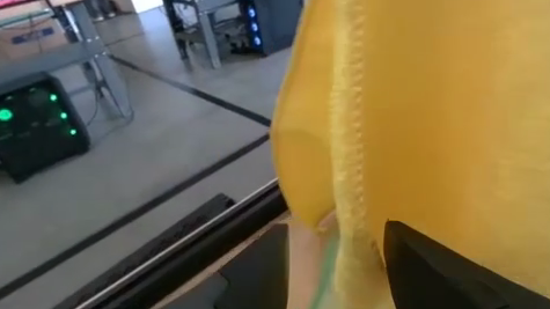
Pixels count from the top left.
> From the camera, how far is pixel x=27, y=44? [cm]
254.9 centimetres
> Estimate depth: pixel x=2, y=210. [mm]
2123 millimetres
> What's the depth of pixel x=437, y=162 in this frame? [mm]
115 millimetres
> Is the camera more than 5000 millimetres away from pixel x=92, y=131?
No
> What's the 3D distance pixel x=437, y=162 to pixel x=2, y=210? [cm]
254.8 centimetres
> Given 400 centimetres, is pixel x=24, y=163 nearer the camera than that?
Yes
